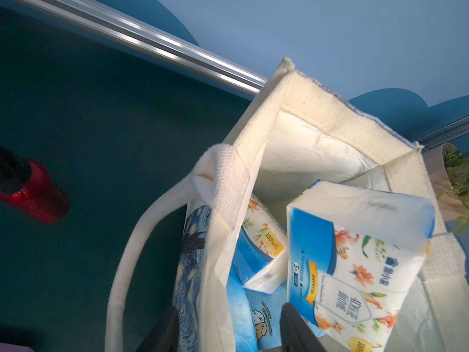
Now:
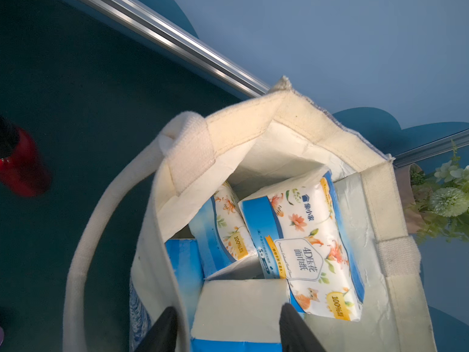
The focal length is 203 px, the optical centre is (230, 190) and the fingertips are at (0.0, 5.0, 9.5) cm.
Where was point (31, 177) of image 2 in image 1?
[49, 203]
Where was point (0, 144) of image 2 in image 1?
[11, 180]
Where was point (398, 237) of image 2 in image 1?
[435, 235]
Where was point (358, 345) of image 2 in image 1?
out of view
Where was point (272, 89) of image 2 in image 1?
[276, 76]
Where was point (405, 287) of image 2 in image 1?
[448, 292]
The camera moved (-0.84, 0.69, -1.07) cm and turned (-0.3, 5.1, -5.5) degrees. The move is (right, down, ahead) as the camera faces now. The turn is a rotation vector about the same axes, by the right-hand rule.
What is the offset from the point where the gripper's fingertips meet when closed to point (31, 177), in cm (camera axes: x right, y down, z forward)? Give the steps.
In image 1: (49, 203)
Lens distortion: small
Without the rotation = (49, 203) rotated by (0.3, -5.1, 5.5) degrees = (13, 183)
Disparity in x = 13 - 31 = -18 px
Pixels from centre = 13 - 230 = -217 px
Depth = (focal length × move right - pixels from centre × move ahead) / disparity = (203 × (-0.84) - (-217) × (-1.07)) / (-18) = (-170.52 - 232.19) / (-18) = -402.71 / (-18) = 22.4 cm
Right of the camera = (x - centre x) × depth / focal length = (31 - 230) × 22.4 / 203 = -22.0 cm
Down from the camera = (y - centre y) × depth / focal length = (177 - 190) × 22.4 / 203 = -1.4 cm
From the fingertips = (right, down, depth) - fingertips = (-22.0, -1.4, 22.4) - (0.0, 5.0, 9.5) = (-22.0, -6.4, 12.9) cm
If I closed now, would that point be between the fingertips? no
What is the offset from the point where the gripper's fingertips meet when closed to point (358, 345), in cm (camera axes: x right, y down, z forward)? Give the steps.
In image 1: out of view, so can't triangulate
Depth by eye ≈ 23.6 cm
Right of the camera ≈ 15.0 cm
Down from the camera ≈ 16.9 cm
From the fingertips = (right, down, depth) - fingertips = (15.0, 16.9, 23.6) - (0.0, 5.0, 9.5) = (15.0, 11.9, 14.1) cm
If I closed now, would that point be between the fingertips? no
